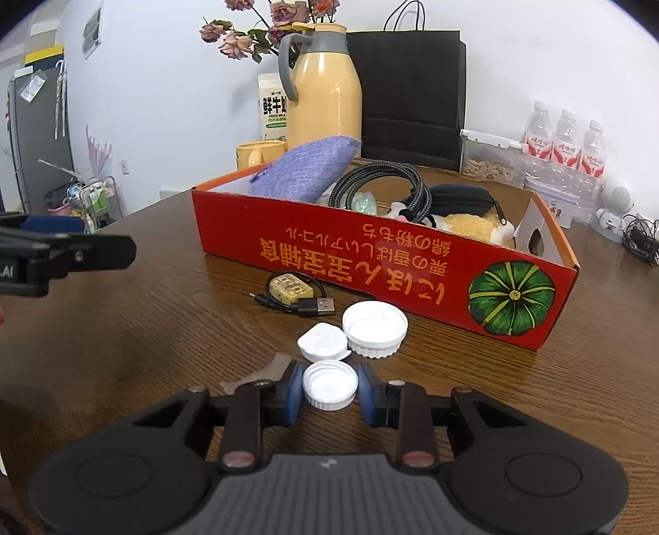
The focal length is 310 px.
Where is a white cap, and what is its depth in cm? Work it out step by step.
Location: (330, 383)
Endpoints: (330, 360), (330, 410)
Size in the image = 410 - 360 = 50 px
Actual size ≈ 2.5 cm
Depth = focal length × actual size / size in the image = 310 × 2.5 / 50 = 15.5 cm
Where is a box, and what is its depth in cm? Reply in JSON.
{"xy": [504, 294], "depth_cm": 17.6}
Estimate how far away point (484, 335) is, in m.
0.20
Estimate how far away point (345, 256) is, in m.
0.22
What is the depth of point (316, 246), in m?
0.23
